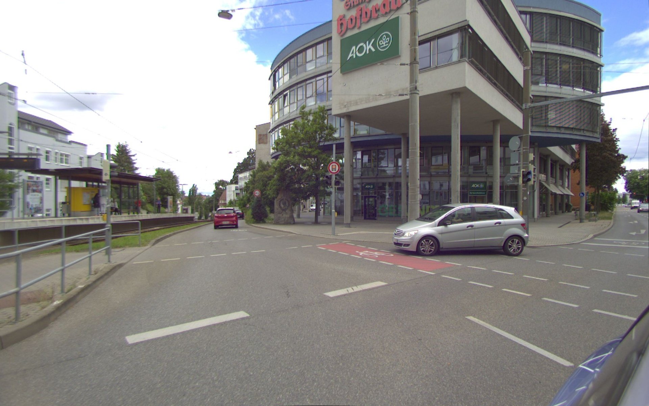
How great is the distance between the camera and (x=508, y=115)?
21.6 metres

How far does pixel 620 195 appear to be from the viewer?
173 feet

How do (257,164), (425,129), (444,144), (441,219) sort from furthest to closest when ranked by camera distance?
1. (257,164)
2. (444,144)
3. (425,129)
4. (441,219)

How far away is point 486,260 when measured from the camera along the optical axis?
9.26 metres

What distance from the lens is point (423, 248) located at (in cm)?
1028

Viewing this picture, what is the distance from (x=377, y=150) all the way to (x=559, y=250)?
71.5 ft

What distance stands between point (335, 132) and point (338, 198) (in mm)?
10182

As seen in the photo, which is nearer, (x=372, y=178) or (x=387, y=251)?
(x=387, y=251)

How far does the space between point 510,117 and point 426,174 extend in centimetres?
901

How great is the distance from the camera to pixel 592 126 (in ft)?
94.6

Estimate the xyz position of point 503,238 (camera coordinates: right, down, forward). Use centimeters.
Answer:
(568, 116, 1040)

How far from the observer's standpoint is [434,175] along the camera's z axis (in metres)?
30.2

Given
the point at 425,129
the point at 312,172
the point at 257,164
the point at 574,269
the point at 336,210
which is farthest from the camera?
the point at 257,164

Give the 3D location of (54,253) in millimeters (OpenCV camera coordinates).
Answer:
(-8272, 1639, 10445)

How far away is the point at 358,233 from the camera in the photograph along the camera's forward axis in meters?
16.0

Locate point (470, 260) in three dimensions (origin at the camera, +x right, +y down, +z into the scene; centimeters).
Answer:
(413, 161, 922)

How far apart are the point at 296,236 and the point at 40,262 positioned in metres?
9.28

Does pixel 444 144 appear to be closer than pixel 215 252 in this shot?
No

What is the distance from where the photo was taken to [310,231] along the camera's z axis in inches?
708

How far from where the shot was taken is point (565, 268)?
7972 mm

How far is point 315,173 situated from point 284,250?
15.6 metres

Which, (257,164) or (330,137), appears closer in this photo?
(330,137)

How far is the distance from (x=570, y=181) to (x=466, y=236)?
6162 cm
